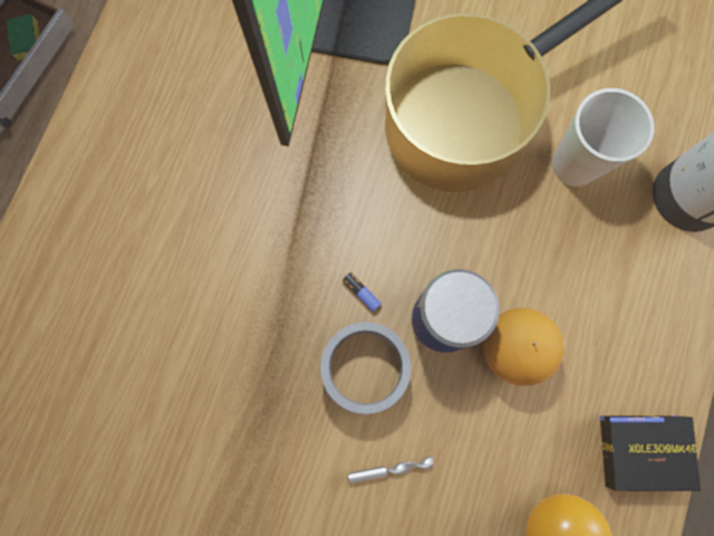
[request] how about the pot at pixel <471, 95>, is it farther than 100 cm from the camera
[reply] no
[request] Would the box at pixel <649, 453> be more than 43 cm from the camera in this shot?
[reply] yes
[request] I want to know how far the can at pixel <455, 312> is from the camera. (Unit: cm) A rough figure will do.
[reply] 54 cm
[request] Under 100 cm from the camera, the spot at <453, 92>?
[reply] yes
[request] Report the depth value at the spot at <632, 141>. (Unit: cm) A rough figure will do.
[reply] 61 cm
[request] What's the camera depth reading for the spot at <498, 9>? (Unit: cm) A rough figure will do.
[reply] 72 cm
